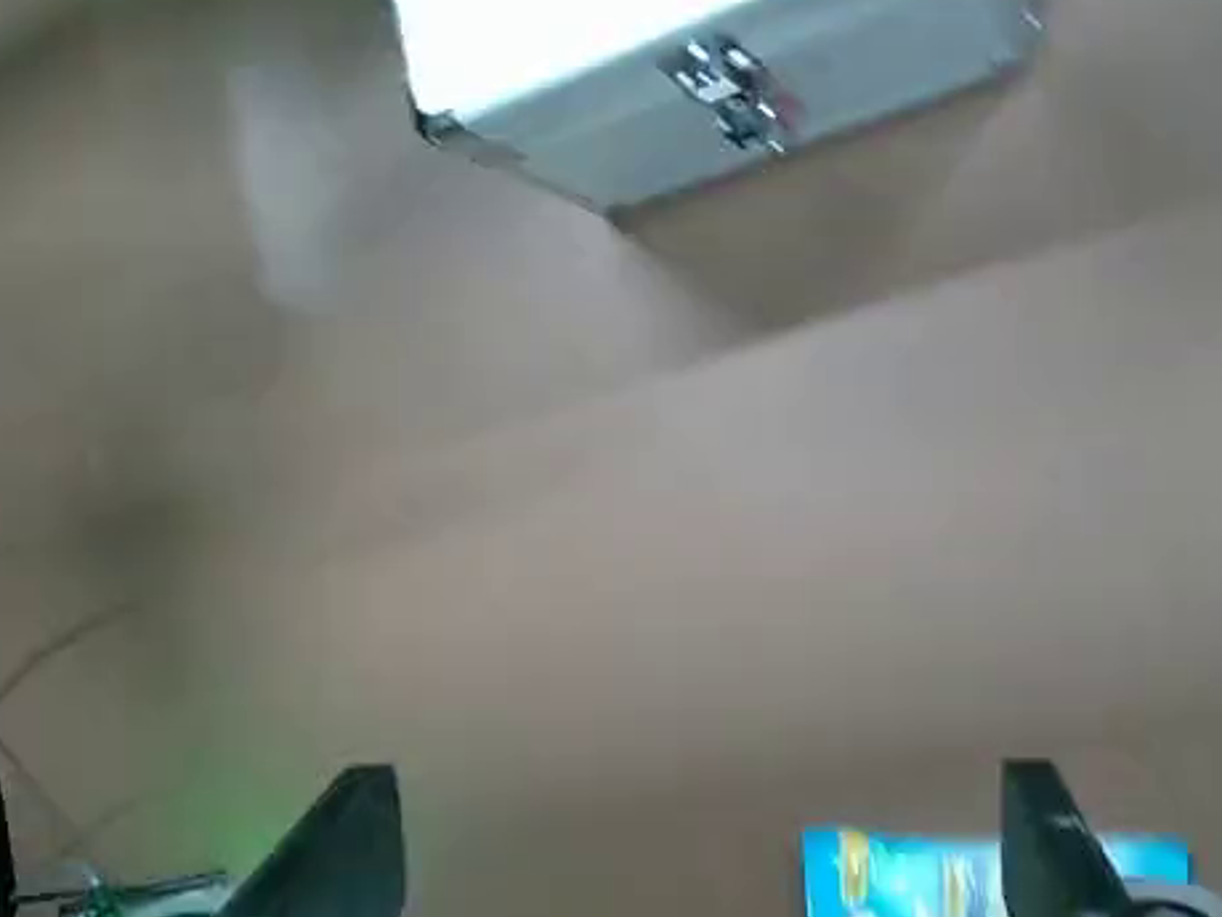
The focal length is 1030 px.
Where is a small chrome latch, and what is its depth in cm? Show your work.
Position in the image: (713, 73)
Edges: (715, 115), (766, 69)
Apparent size = sqrt((766 - 715)**2 + (115 - 69)**2) = 69 px
Physical size ~ 2.9 cm
Distance from the camera = focal length * physical size / apparent size = 1030 * 2.9 / 69 = 43.3 cm
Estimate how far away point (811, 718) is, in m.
0.517
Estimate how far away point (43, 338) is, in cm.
74.2
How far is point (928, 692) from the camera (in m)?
0.496
